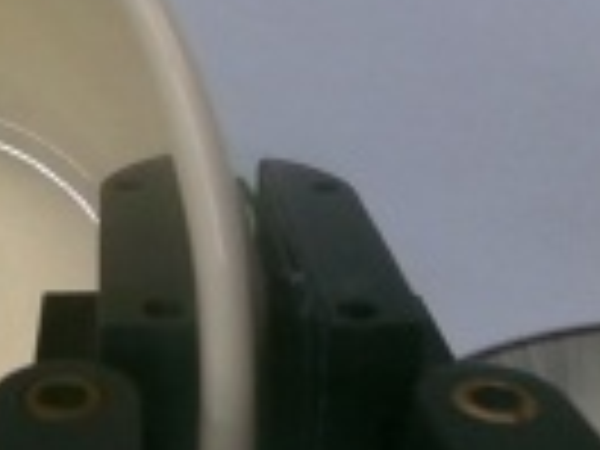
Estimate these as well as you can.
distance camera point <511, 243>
21.4 centimeters

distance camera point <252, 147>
22.9 centimeters

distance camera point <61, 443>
6.2 centimeters

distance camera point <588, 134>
22.1 centimeters

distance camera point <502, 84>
22.7 centimeters

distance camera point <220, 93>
23.5 centimeters

